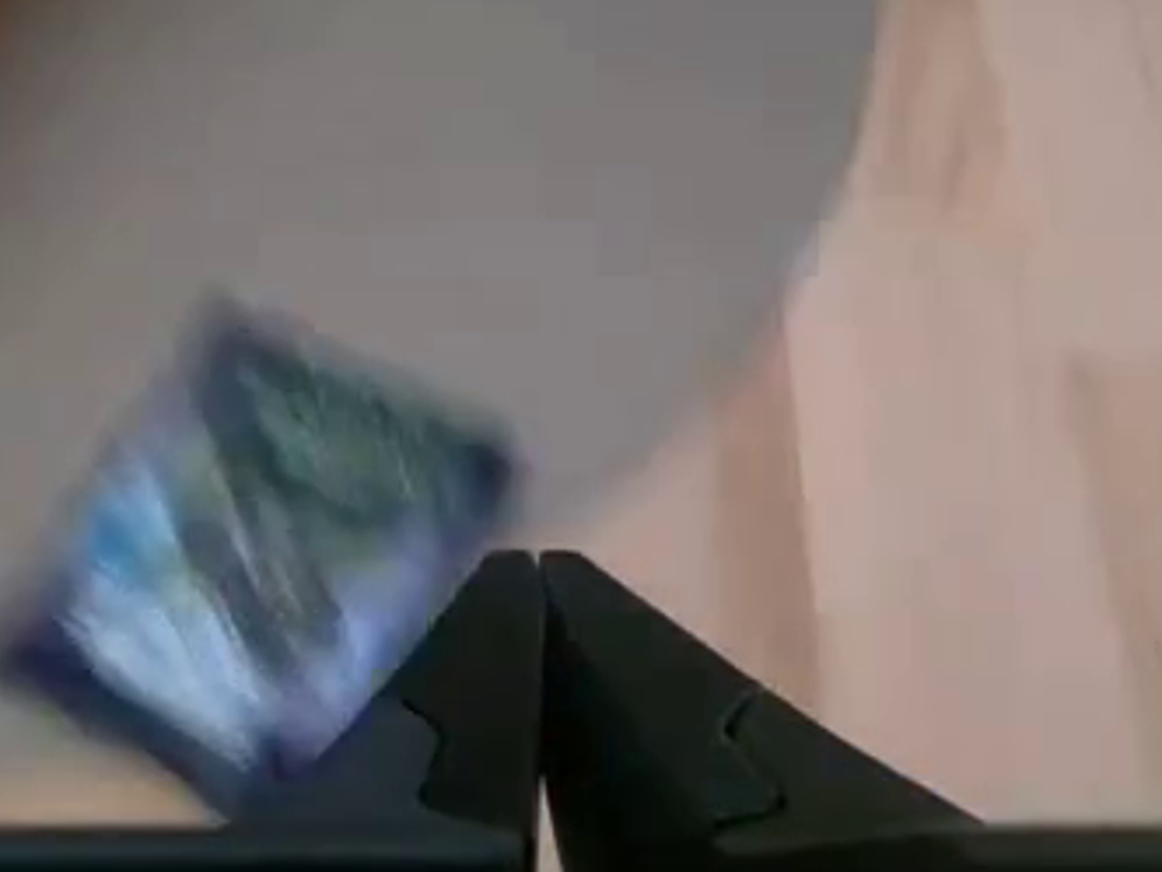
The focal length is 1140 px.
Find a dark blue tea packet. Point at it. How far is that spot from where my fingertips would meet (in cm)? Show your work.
Where the fingertips would meet: at (541, 612), depth ≈ 11.0 cm
Dark blue tea packet: at (274, 537), depth ≈ 19.1 cm
Forward = object depth − fingertip depth = 19.1 − 11.0 = 8.1 cm
Right of the fingertips ≈ -3.7 cm
Down from the fingertips ≈ 0.2 cm
Total distance = √(forward² + right² + down²) = √(8.1² + (-3.7)² + 0.2²) = 8.9 cm
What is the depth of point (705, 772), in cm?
6.4
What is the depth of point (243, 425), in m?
0.203
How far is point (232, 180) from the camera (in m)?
0.237
